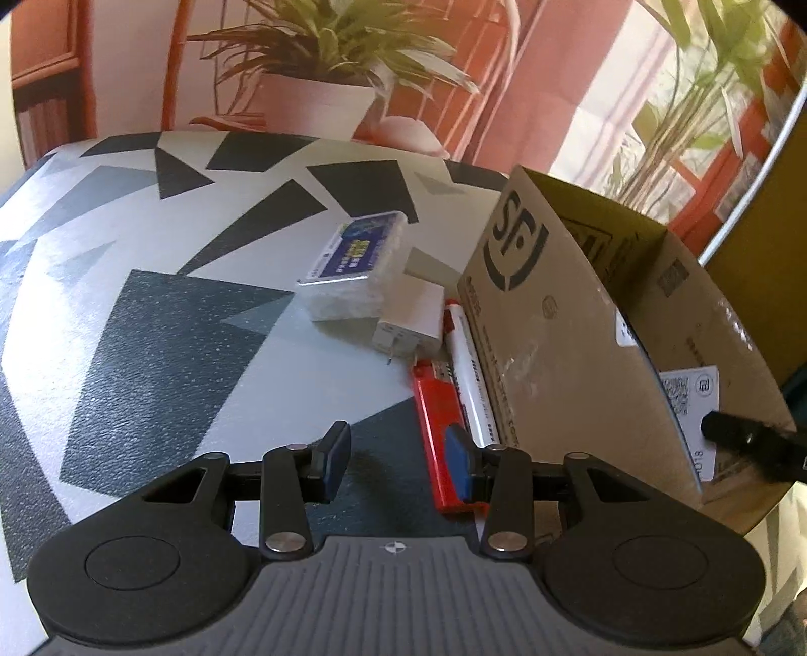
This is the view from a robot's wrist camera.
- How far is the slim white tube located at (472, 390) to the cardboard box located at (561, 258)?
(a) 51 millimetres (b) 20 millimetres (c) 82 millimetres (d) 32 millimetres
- (c) 82 millimetres
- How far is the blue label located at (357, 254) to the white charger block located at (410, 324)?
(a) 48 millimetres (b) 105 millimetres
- (a) 48 millimetres
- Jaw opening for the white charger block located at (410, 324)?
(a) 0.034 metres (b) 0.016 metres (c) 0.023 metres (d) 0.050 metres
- (a) 0.034 metres
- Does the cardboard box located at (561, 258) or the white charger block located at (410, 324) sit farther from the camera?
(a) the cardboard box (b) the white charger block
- (b) the white charger block
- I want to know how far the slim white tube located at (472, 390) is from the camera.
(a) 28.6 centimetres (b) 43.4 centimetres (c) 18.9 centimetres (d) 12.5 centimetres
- (c) 18.9 centimetres
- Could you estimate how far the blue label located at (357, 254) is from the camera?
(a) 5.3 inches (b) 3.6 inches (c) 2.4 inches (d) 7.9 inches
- (d) 7.9 inches
